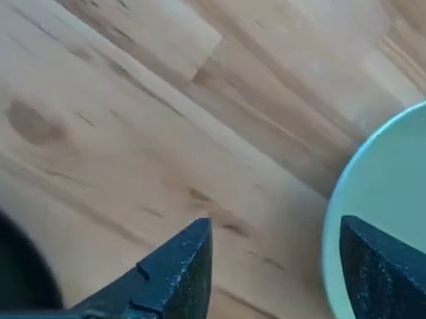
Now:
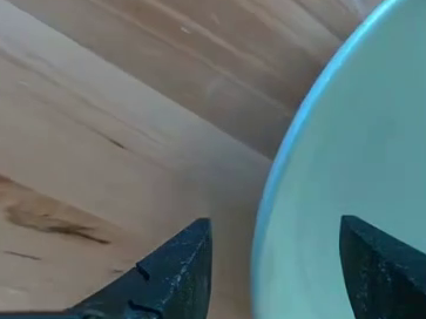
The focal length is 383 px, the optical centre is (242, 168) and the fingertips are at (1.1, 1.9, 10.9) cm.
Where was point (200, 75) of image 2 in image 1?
[294, 157]
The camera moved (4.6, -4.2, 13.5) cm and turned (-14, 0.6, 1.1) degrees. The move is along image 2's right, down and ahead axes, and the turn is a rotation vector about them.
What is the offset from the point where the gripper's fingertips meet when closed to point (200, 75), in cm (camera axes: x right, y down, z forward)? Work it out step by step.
Same point in image 1: (294, 157)
Lens distortion: small
Without the rotation = (294, 157) rotated by (14, -0.6, -1.1) degrees = (291, 60)
Disparity in x = 291 - 200 = 91 px
Pixels from centre = 291 - 242 = 49 px
Depth = (focal length · move right - pixels from centre · move ahead) / disparity = (383 · 4.6 - 49 · 13.5) / 91 = (1761.8 - 661.5) / 91 = 1100.3 / 91 = 12.1 cm
Right of the camera = (x - centre x) · depth / focal length = (200 - 242) · 12.1 / 383 = -1.3 cm
Down from the camera = (y - centre y) · depth / focal length = (75 - 168) · 12.1 / 383 = -2.9 cm
Offset = (right, down, depth) - fingertips = (-1.3, -2.9, 12.1) - (1.1, 1.9, 10.9) = (-2.4, -4.8, 1.2) cm
Would closing now pinch that exact spot? no
